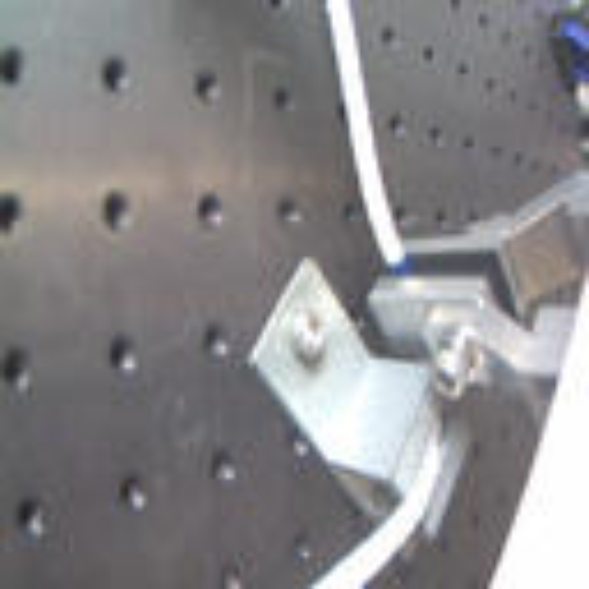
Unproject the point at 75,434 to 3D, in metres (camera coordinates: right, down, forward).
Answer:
(-0.047, 0.023, 0.098)

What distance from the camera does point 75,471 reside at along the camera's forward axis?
0.098 metres

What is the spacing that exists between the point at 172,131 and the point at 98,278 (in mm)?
33

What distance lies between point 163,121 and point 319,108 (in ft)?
0.168

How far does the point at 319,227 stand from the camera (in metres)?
0.142

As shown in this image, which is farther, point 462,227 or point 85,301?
point 462,227

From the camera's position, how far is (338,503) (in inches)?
5.72

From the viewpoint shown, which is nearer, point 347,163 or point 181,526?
point 181,526

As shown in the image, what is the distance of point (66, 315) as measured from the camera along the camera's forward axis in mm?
98

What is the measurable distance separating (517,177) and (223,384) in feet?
0.578

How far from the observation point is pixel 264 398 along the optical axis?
0.129m

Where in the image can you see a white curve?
(361, 140)

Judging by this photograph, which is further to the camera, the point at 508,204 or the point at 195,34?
the point at 508,204

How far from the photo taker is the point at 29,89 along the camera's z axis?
3.64 inches

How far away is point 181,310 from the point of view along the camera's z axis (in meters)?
0.115

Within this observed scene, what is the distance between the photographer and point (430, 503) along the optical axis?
0.130 meters

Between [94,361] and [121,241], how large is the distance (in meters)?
0.021

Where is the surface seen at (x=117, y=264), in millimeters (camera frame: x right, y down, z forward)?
(-39, -5, 105)
